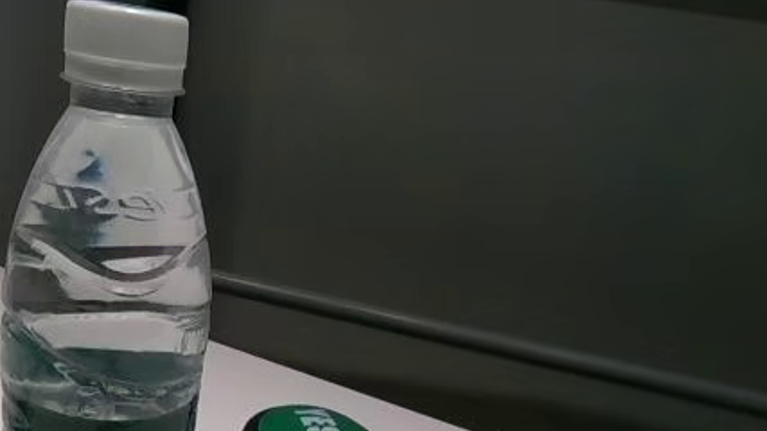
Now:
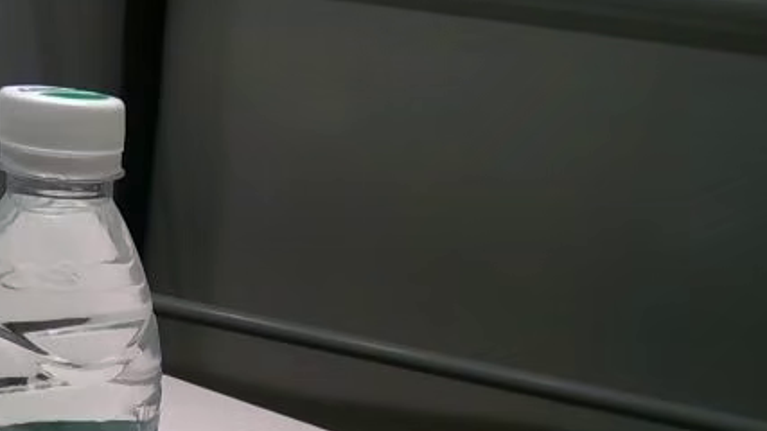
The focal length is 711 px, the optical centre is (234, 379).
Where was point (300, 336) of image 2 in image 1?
[324, 302]
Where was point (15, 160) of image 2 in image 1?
[81, 71]
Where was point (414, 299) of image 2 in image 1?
[438, 266]
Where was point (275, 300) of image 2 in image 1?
[297, 267]
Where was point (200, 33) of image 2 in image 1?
out of view
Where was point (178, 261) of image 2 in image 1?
hidden
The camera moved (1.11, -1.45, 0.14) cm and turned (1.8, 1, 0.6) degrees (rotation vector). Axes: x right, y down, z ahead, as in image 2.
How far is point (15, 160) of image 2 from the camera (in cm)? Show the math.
Same point in image 1: (81, 71)
Lens distortion: small
Without the rotation = (81, 71) rotated by (-1.8, -1, -0.6) degrees = (67, 98)
Parallax in y = 98 - 160 = -62 px
Pixels from centre = 98 - 379 = -281 px
Depth = (focal length * move down - pixels from centre * move ahead) / parallax = (711 * (-1.45) - (-281) * 0.14) / (-62) = (-1030.95 - (-39.34)) / (-62) = -991.61 / (-62) = 16.0 cm
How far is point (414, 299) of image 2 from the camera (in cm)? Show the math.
Same point in image 1: (438, 266)
Lens distortion: small
Without the rotation = (438, 266) rotated by (-1.8, -1, -0.6) degrees = (423, 287)
Parallax in y = 287 - 299 = -12 px
Pixels from centre = 287 - 379 = -92 px
Depth = (focal length * move down - pixels from centre * move ahead) / parallax = (711 * (-1.45) - (-92) * 0.14) / (-12) = (-1030.95 - (-12.88)) / (-12) = -1018.07 / (-12) = 84.8 cm
